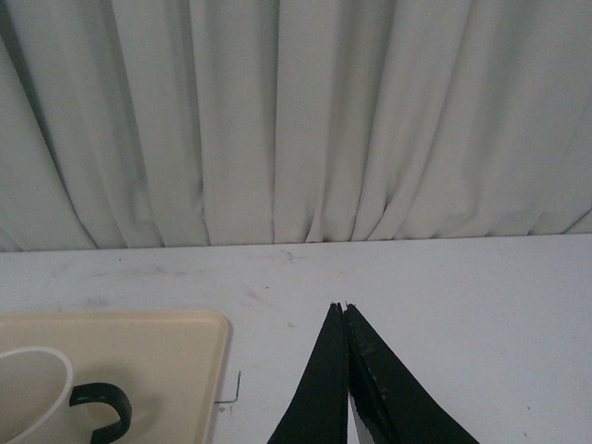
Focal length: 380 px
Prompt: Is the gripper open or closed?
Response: It looks closed.

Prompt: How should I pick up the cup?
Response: Gently, by its handle or rim.

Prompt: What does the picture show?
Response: A white mug with a dark green handle sits on a beige tray on a white table, with pale curtains behind and dark gripper fingers at the bottom.

Prompt: Depth estimate for the spot at pixel x=83, y=284, please.
Response: 20.3 inches

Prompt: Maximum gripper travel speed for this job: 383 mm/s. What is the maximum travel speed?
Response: The maximum gripper travel speed is 383 mm/s.

